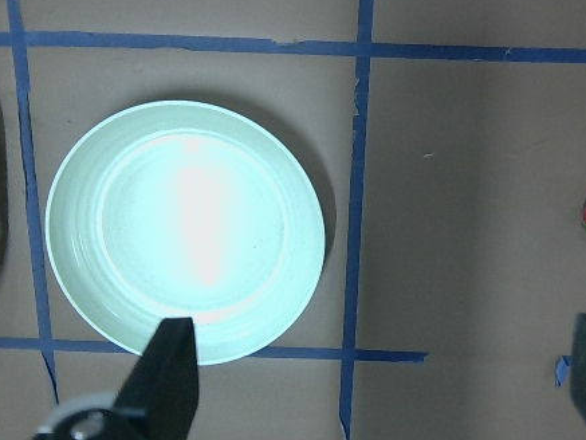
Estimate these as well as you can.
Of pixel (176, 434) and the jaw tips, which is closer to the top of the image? the jaw tips
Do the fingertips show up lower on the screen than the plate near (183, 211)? yes
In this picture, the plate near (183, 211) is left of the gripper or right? left
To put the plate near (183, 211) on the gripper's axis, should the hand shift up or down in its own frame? down
